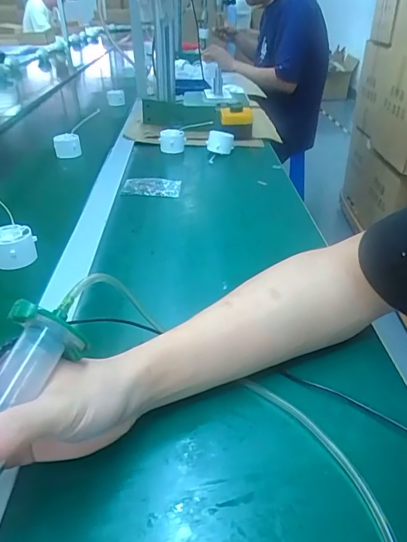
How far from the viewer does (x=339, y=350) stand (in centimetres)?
39.4

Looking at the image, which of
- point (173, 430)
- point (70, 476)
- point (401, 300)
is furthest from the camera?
point (401, 300)

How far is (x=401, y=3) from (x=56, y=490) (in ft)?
6.014

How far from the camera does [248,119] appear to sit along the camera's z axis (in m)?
0.933

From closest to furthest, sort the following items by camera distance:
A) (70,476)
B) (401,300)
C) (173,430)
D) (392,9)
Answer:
(70,476) < (173,430) < (401,300) < (392,9)

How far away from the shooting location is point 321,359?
0.385m

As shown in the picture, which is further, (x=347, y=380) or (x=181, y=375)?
(x=347, y=380)

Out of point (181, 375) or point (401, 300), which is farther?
point (401, 300)

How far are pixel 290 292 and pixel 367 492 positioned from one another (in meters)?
0.151

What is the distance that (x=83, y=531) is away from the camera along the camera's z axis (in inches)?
10.06

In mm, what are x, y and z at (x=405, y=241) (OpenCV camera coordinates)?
(156, -23, 333)

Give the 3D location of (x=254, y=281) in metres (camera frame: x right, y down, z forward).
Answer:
(0.045, 0.009, 0.383)

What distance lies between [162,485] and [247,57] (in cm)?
184.6

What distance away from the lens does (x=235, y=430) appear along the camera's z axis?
0.320m

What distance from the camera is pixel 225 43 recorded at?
2.253m

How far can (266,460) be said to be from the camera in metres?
0.300

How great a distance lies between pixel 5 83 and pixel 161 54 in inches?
46.73

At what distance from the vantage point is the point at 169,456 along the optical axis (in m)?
0.299

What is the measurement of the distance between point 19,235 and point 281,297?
0.331 meters

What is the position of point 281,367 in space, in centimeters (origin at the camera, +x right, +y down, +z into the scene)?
(6.6, 8.2, 36.6)

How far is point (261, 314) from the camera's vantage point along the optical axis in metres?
0.347

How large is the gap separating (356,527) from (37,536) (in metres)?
0.190

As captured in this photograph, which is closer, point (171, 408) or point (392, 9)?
point (171, 408)
